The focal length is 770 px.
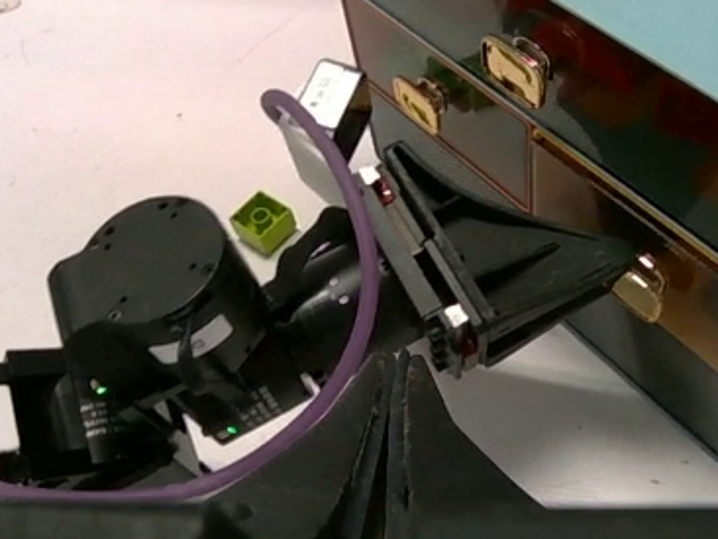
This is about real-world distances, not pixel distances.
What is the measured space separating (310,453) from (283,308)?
9.37 inches

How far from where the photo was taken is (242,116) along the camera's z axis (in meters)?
0.635

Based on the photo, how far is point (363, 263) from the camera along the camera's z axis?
310 mm

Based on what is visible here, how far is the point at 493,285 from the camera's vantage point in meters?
0.320

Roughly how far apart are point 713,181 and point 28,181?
53.0cm

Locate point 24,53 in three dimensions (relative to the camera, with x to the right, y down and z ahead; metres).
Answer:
(-0.303, -0.196, 0.731)

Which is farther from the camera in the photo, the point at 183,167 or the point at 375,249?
the point at 183,167

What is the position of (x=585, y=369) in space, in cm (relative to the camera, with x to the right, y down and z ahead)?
(13.8, 6.1, 45.8)

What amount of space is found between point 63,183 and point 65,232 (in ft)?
0.170

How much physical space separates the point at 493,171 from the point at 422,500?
373 mm

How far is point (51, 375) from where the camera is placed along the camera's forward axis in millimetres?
333

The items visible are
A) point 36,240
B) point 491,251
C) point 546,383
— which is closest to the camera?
point 491,251

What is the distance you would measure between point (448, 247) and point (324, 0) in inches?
18.06

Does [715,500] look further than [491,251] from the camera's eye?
Yes

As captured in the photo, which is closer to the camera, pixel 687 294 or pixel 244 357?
pixel 244 357

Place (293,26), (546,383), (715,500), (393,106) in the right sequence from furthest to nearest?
(293,26)
(393,106)
(546,383)
(715,500)

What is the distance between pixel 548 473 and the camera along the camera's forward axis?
426 mm

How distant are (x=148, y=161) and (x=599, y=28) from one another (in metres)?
0.421

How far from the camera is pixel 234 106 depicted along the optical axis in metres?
0.643

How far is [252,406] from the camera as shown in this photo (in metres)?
0.335

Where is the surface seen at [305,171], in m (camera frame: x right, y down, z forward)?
(-0.027, -0.050, 0.398)

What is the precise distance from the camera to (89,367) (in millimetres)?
295

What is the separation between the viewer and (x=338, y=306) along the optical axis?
328mm
